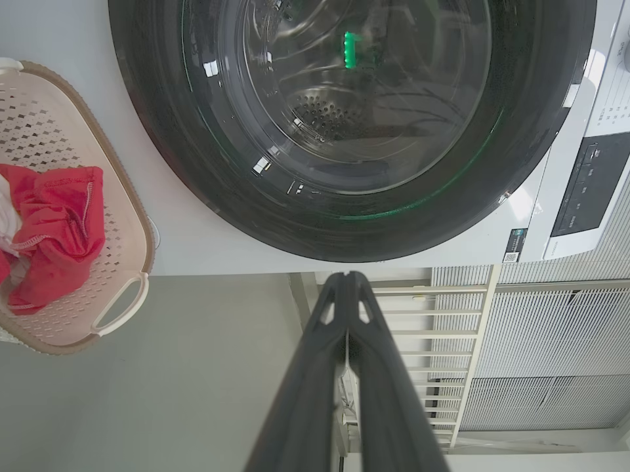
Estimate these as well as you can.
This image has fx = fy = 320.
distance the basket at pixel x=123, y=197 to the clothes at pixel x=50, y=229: 16.1 cm.
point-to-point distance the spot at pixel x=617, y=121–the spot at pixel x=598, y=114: 3.3 cm.
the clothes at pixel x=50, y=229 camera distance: 31.0 cm.
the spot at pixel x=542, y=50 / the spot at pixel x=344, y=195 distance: 26.0 cm.
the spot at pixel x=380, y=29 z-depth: 34.4 cm.
